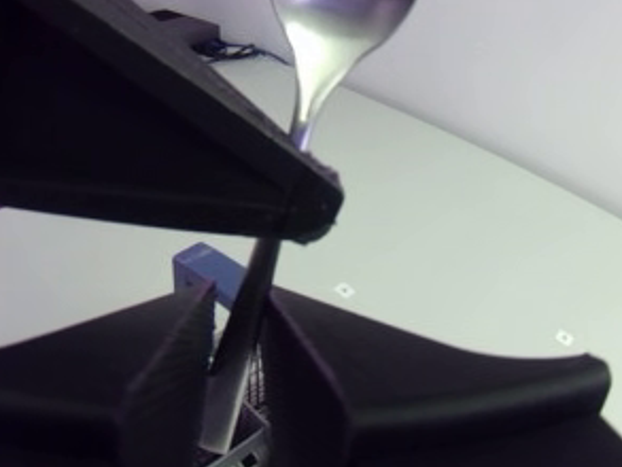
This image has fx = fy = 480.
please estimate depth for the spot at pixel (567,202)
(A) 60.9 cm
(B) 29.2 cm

A

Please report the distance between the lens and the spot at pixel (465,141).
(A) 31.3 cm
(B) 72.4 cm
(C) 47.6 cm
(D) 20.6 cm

B

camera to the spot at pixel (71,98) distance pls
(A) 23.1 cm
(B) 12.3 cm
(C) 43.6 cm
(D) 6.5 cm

D

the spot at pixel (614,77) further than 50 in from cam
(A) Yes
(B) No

B

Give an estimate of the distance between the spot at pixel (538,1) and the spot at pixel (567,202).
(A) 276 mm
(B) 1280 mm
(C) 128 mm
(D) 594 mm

A

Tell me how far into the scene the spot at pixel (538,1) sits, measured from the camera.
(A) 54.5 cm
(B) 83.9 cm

A

